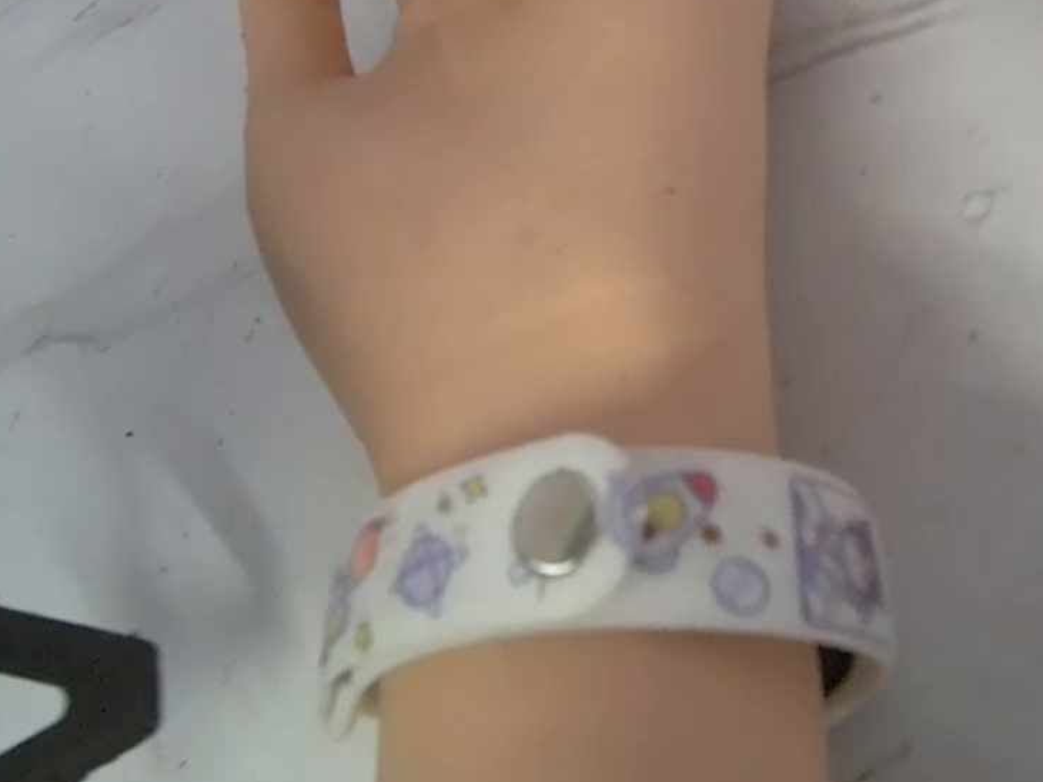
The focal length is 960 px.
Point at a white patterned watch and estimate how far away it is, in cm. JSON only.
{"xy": [572, 532], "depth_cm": 7.9}
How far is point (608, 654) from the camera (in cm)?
7.6
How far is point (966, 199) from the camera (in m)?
0.121
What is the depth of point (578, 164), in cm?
10.4
